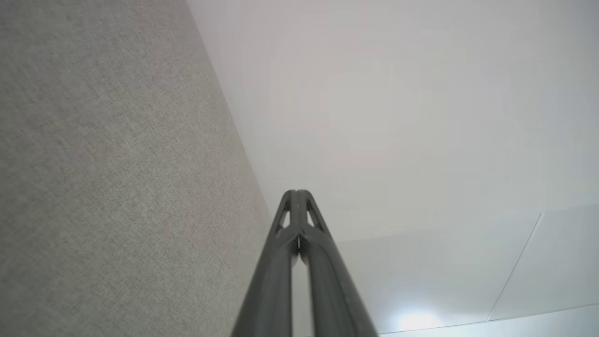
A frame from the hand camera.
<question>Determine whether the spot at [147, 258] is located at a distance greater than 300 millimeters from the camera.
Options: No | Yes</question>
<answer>No</answer>
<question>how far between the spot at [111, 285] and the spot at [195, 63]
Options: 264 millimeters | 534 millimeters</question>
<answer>264 millimeters</answer>
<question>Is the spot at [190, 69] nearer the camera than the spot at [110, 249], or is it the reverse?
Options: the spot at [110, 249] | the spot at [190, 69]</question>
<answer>the spot at [110, 249]</answer>
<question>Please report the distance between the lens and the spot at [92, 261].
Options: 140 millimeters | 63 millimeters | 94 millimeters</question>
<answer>140 millimeters</answer>
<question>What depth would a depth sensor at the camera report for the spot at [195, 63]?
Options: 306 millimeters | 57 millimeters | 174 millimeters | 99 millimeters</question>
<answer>306 millimeters</answer>
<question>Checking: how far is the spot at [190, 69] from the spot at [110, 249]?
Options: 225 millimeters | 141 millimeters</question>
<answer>225 millimeters</answer>
